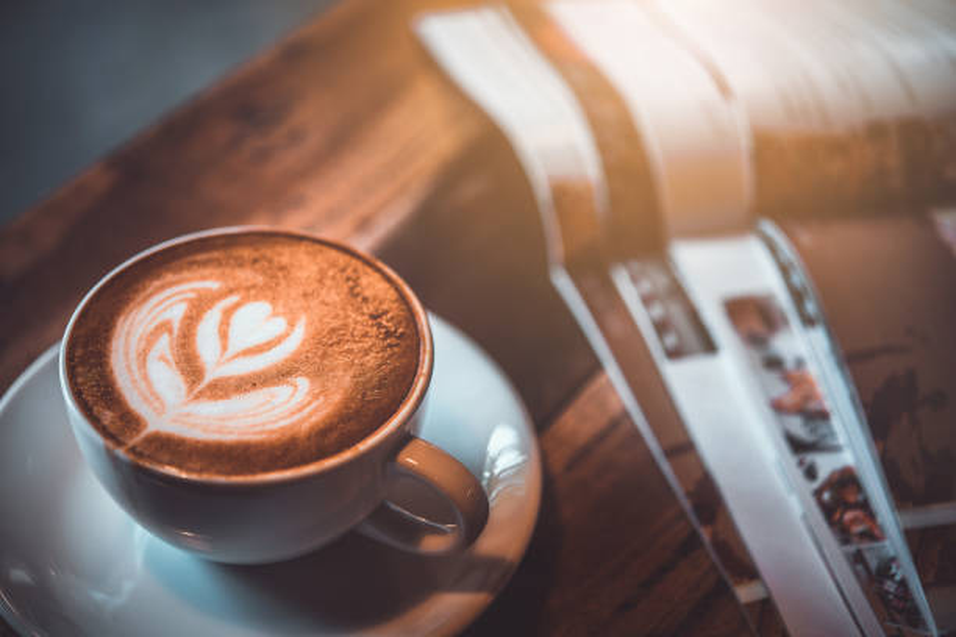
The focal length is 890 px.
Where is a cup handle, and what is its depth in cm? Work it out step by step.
Pixel: (442, 484)
Edges: (397, 547), (460, 462)
Size in pixels = √((460 - 397)² + (547 - 462)²) = 106 px
Real size ≈ 2.8 cm
Distance from the camera = focal length · real size / size in pixels = 890 · 2.8 / 106 = 23.5 cm
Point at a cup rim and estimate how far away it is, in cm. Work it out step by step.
Pixel: (302, 469)
Edges: (61, 381), (433, 362)
Size in pixels = √((433 - 61)² + (381 - 362)²) = 372 px
Real size ≈ 9.8 cm
Distance from the camera = focal length · real size / size in pixels = 890 · 9.8 / 372 = 23.4 cm
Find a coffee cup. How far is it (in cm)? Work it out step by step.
Pixel: (263, 398)
Edges: (72, 317), (485, 495)
Size in pixels = √((485 - 72)² + (495 - 317)²) = 450 px
Real size ≈ 12.1 cm
Distance from the camera = focal length · real size / size in pixels = 890 · 12.1 / 450 = 23.9 cm
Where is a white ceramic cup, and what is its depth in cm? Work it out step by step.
Pixel: (303, 487)
Edges: (88, 462), (481, 491)
Size in pixels = √((481 - 88)² + (491 - 462)²) = 394 px
Real size ≈ 10.2 cm
Distance from the camera = focal length · real size / size in pixels = 890 · 10.2 / 394 = 23.0 cm
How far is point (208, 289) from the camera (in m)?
0.262
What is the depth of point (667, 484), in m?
0.284
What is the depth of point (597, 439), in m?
0.297
